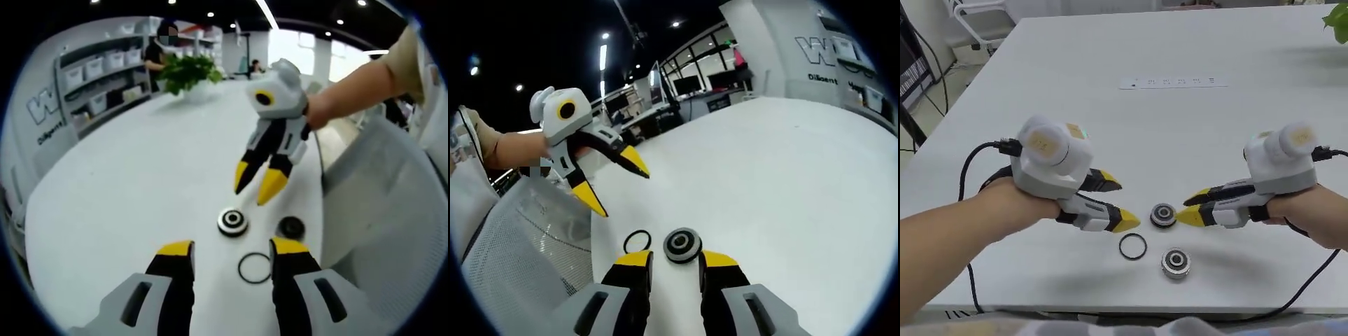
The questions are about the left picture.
depth to the point at (230, 49) (m): 3.549
range to the point at (211, 215) (m): 0.223
depth difference (the point at (104, 131) farther than the point at (167, 186)) (m): 0.308
the point at (130, 180) depth value (m): 0.287
camera range to the point at (131, 227) (m): 0.200
the point at (299, 127) depth estimate (m): 0.172
est. distance the point at (211, 215) to the point at (230, 49) (m): 5.157
